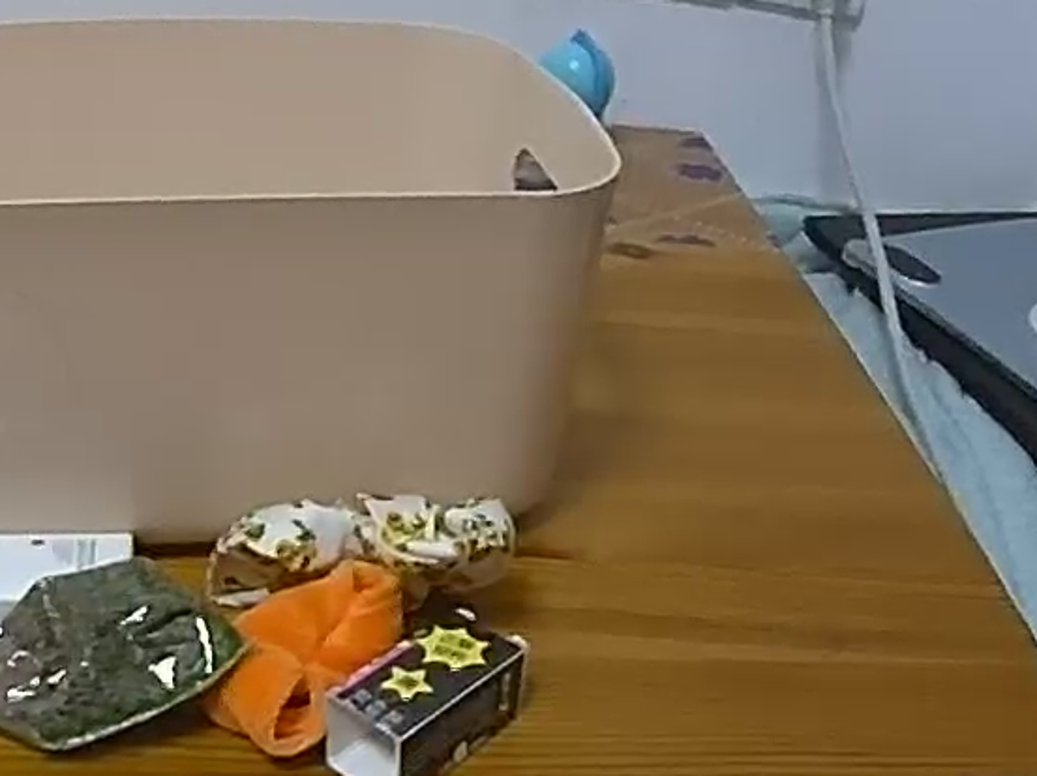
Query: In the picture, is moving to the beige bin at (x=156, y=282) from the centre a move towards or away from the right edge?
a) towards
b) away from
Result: b
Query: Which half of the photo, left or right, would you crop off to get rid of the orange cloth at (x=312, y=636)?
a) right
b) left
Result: b
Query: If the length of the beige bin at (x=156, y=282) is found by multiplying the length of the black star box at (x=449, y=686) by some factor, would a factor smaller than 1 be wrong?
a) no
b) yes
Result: b
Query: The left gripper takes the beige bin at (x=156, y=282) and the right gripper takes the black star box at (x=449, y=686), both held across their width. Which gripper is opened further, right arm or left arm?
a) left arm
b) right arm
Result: a
